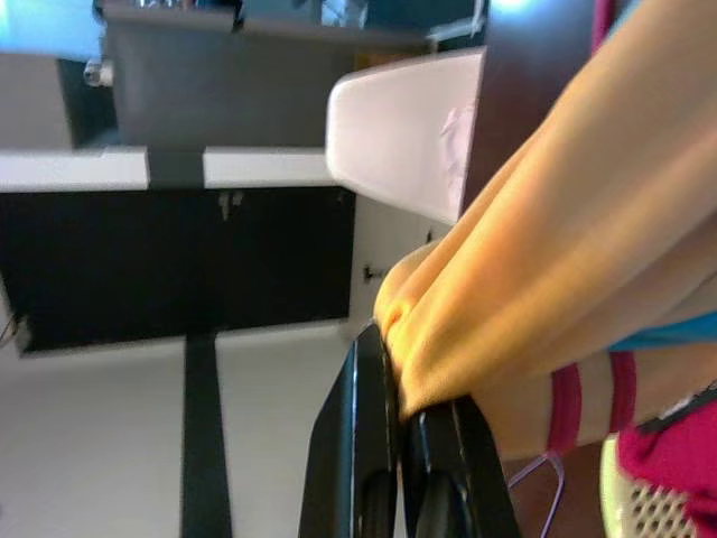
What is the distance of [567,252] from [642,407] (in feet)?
0.201

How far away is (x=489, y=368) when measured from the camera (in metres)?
0.073

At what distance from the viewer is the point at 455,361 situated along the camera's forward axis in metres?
0.074

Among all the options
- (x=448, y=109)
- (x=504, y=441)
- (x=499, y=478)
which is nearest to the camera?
(x=499, y=478)

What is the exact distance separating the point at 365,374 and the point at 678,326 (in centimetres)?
7.0

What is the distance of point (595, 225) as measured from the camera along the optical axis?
6.9 cm

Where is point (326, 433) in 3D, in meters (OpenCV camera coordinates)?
(-0.005, 0.026, 0.072)

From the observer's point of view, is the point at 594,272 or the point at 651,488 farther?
the point at 651,488

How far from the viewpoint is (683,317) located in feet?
0.305

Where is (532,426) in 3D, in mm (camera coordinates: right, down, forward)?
(36, 33, 93)

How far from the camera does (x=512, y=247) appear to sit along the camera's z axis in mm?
72

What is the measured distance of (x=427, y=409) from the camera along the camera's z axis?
0.238 feet

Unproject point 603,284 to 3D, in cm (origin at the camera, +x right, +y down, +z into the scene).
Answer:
(3.8, 0.3, 7.0)

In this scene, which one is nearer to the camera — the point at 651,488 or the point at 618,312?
the point at 618,312

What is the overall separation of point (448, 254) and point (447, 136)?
3.521 ft

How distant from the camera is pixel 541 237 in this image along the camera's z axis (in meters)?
0.071

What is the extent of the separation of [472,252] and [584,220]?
18 millimetres

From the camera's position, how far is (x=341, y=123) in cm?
109.1

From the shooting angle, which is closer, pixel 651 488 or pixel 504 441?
pixel 504 441

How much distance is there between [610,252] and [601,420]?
53 millimetres

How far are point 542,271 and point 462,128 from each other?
42.10 inches

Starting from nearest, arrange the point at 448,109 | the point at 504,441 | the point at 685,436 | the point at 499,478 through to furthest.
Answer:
the point at 499,478, the point at 504,441, the point at 685,436, the point at 448,109

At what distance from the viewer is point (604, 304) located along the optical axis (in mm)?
75
